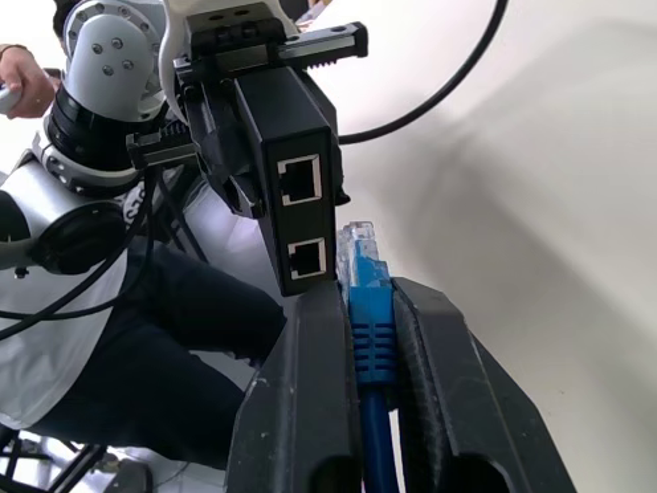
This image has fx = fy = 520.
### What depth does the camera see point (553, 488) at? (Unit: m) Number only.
0.059

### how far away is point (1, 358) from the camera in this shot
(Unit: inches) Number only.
26.2

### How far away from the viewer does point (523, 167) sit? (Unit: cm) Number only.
26.1

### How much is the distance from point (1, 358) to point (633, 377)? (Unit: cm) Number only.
72.9

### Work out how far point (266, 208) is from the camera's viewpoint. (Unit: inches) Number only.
5.9

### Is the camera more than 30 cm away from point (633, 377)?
no

